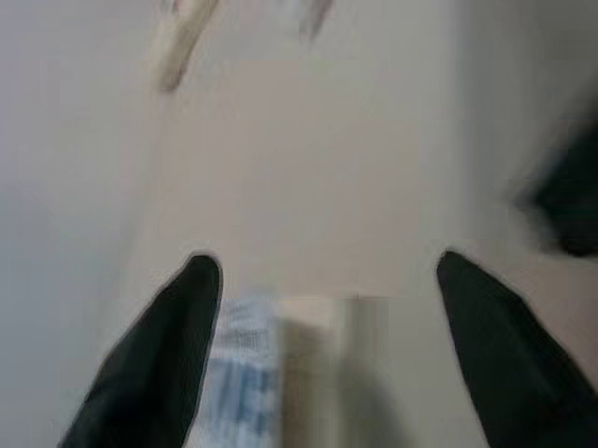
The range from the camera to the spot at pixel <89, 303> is 83.9 cm.
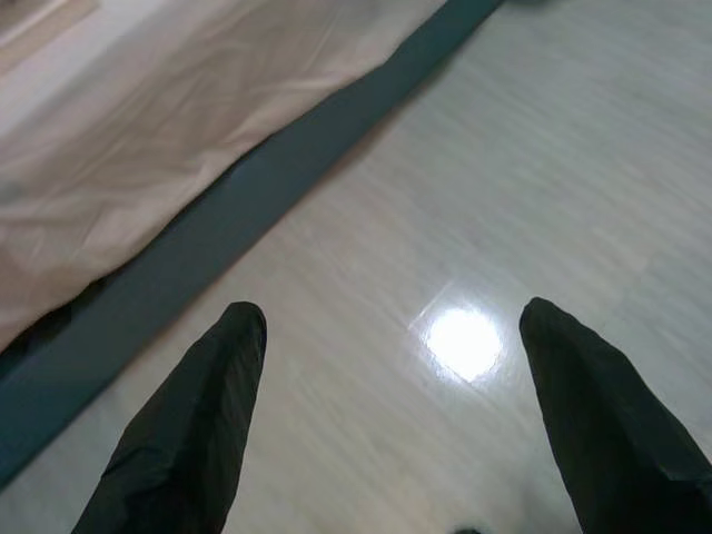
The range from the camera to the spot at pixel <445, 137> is 89.3 cm.
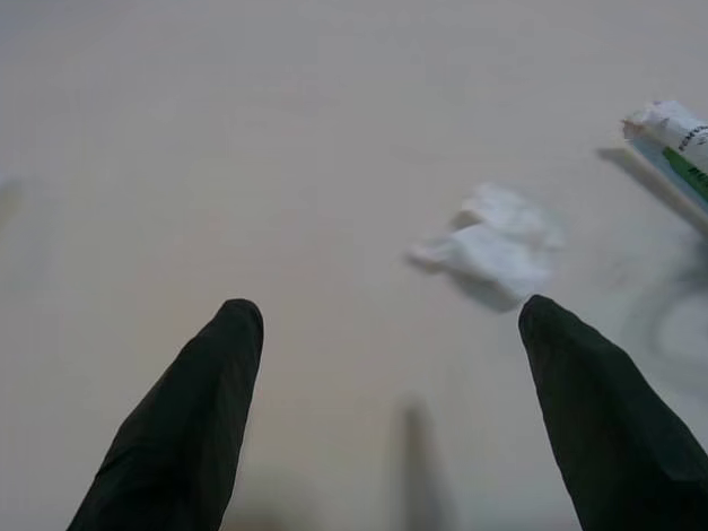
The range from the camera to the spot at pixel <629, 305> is 20.6 cm.
